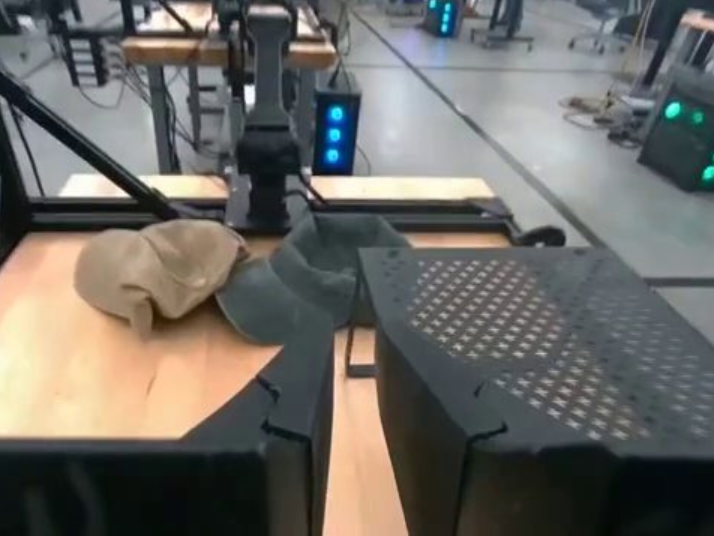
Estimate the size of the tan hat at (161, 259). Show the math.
Physical span ≈ 16.5 cm
Edge pixels: (96, 307), (212, 222)
Apparent span = √((212 - 96)² + (307 - 222)²) = 144 px
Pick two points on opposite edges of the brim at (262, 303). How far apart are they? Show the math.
Physical span ≈ 7.2 cm
Edge pixels: (236, 329), (282, 284)
Apparent span = √((282 - 236)² + (329 - 284)²) = 64 px
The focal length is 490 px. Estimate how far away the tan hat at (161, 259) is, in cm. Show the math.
Depth = focal length · physical span / apparent span = 490 · 16.5 / 144 = 56.1 cm
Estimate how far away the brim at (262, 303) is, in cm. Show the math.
Depth = focal length · physical span / apparent span = 490 · 7.2 / 64 = 55.1 cm
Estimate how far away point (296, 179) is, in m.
0.724
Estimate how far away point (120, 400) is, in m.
0.461
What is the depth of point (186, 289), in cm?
53.8
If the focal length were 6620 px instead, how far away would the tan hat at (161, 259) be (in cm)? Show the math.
Depth = focal length · physical span / apparent span = 6620 · 16.5 / 144 = 758.5 cm
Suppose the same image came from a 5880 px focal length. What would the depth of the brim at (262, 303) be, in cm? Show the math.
Depth = focal length · physical span / apparent span = 5880 · 7.2 / 64 = 661.5 cm
